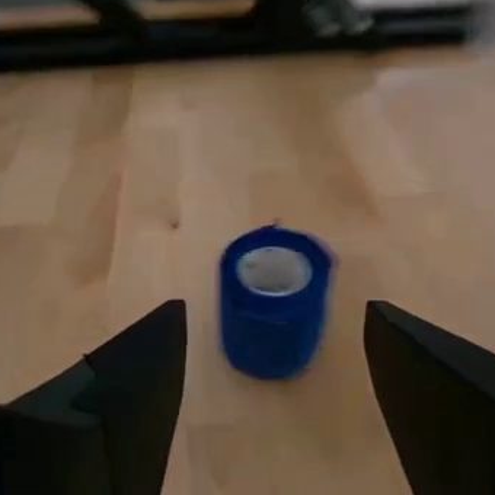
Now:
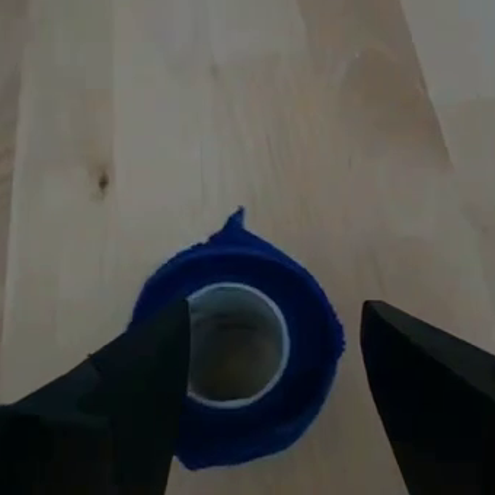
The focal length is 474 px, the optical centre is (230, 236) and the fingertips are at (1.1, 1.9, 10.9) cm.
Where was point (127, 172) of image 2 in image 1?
[191, 221]
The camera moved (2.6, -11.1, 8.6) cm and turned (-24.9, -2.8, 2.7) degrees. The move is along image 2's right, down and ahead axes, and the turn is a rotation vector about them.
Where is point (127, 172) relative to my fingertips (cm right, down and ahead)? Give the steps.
In image 1: (191, 221)
Lens distortion: small
Without the rotation = (191, 221) rotated by (24.9, 2.8, -2.7) degrees = (205, 0)
Parallax in y = 0 - 172 = -172 px
Pixels from centre = 0 - 236 = -236 px
Depth = (focal length * move down - pixels from centre * move ahead) / parallax = (474 * (-11.1) - (-236) * 8.6) / (-172) = (-5261.4 - (-2029.6)) / (-172) = -3231.8 / (-172) = 18.8 cm
Right of the camera = (x - centre x) * depth / focal length = (127 - 230) * 18.8 / 474 = -4.1 cm
Down from the camera = (y - centre y) * depth / focal length = (172 - 236) * 18.8 / 474 = -2.5 cm
Offset = (right, down, depth) - fingertips = (-4.1, -2.5, 18.8) - (1.1, 1.9, 10.9) = (-5.2, -4.4, 7.9) cm
Between the fingers? no
